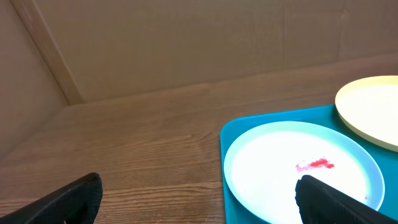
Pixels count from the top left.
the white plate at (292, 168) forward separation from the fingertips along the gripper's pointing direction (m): 0.149
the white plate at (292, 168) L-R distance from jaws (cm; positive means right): +13.1
